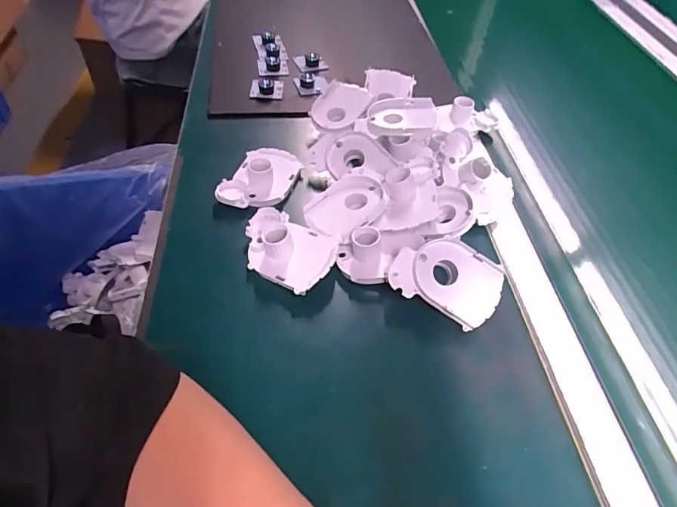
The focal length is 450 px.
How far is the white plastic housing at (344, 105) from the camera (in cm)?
57.8
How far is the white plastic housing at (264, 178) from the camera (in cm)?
51.8
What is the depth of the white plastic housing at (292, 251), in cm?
44.5
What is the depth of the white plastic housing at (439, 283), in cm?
42.2
